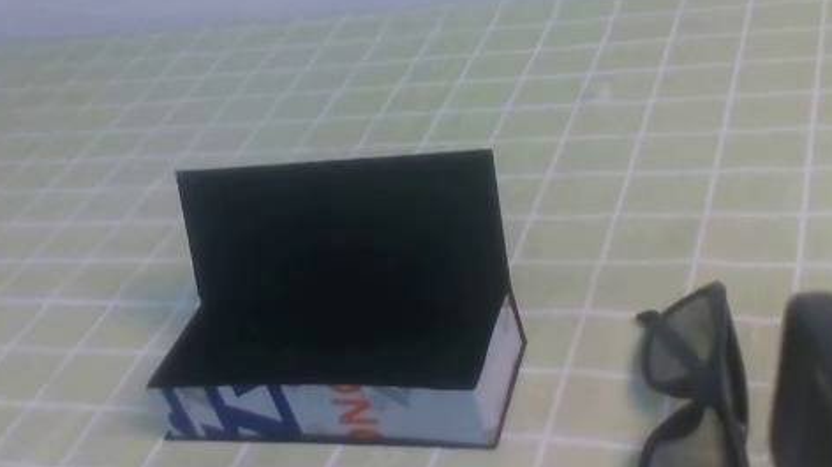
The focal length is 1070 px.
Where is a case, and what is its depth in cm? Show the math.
Pixel: (342, 293)
Opposite edges: (197, 290), (514, 300)
Span in the image = sqrt((514 - 197)^2 + (300 - 290)^2) = 317 px
True span ≈ 16.2 cm
Depth = focal length * true span / span in the image = 1070 * 16.2 / 317 = 54.7 cm
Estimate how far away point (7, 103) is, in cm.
95.3
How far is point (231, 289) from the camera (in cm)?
53.3
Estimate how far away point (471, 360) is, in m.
0.47
